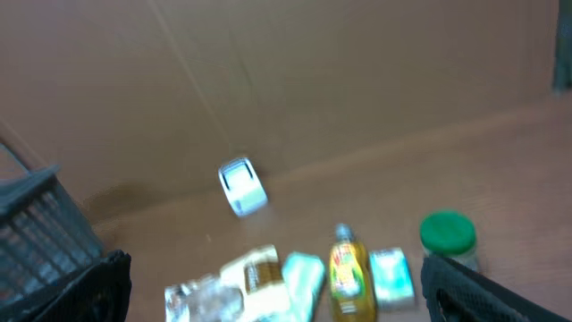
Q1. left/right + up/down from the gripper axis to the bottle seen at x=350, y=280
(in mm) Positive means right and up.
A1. +96, -259

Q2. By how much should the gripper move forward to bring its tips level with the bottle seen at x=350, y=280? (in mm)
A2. 236

